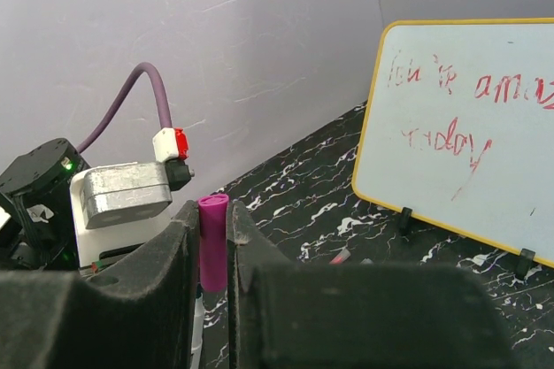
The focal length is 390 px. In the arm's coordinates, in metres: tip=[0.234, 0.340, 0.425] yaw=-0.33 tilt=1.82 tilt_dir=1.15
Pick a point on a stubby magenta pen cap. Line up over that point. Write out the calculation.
Stubby magenta pen cap: at (212, 203)
Where the gripper would land: below the picture
Gap right in the picture ≈ 0.002 m
Gap up in the picture ≈ -0.003 m
Picture right, in the arm's axes = (cos(yaw), sin(yaw)) = (cos(-0.33), sin(-0.33)) = (0.946, -0.324)
Picture up, in the arm's axes = (-sin(yaw), cos(yaw)) = (0.324, 0.946)
Move = gap right × picture right + gap up × picture up = 0.002 × (0.946, -0.324) + (-0.003) × (0.324, 0.946) = (0.001, -0.003) m
New position = tip + move = (0.234, 0.340) + (0.001, -0.003) = (0.235, 0.337) m
Length of the move = √(0.001² + (-0.003)²) = 0.003 m
Already lined up (within 0.02 m)? 0.003 < 0.02, so yes
